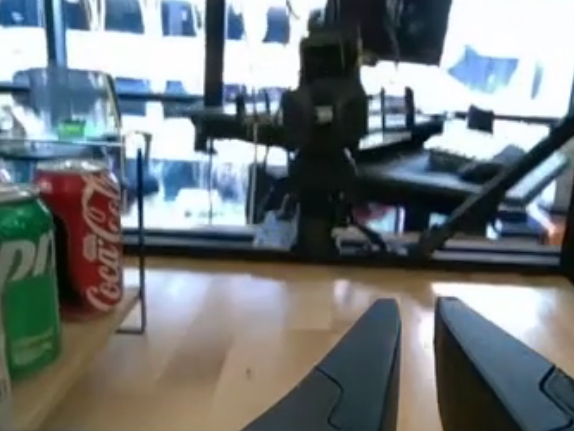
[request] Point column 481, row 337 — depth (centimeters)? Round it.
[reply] 8 cm.
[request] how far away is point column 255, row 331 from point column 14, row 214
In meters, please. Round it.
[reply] 0.27 m.
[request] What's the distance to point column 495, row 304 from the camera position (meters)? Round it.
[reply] 0.64 m.
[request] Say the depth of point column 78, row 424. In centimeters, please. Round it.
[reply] 42 cm.
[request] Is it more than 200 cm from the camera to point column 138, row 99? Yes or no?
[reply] Yes.
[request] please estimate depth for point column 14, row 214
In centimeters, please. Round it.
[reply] 36 cm.
